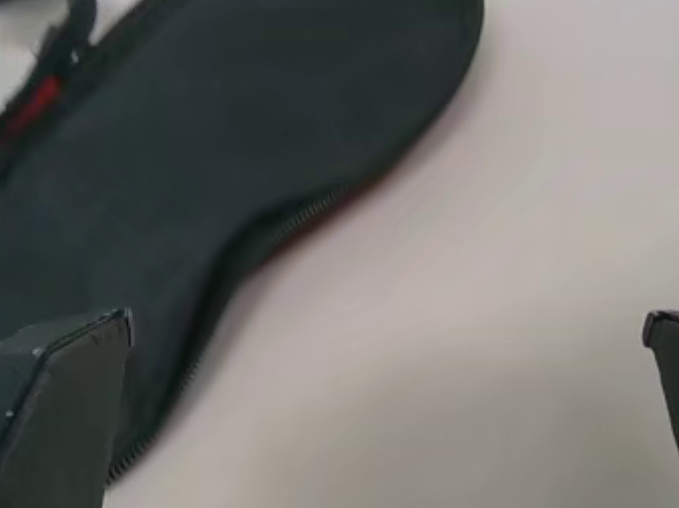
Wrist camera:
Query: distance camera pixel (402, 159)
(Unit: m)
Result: 0.259
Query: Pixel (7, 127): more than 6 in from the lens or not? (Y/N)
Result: Y.
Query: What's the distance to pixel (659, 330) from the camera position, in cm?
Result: 10.3
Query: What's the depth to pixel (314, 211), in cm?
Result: 24.4
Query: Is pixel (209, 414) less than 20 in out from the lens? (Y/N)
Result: Y.
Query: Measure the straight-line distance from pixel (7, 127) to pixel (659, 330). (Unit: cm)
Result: 29.4
